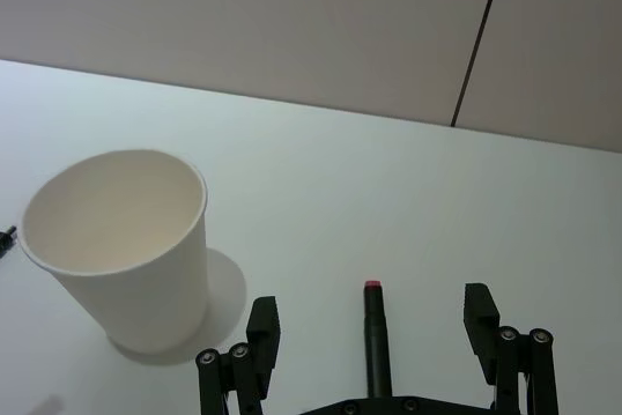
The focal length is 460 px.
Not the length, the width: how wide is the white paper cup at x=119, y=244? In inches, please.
3.4

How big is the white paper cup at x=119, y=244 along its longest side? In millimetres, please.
121

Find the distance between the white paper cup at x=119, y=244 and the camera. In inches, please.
11.3

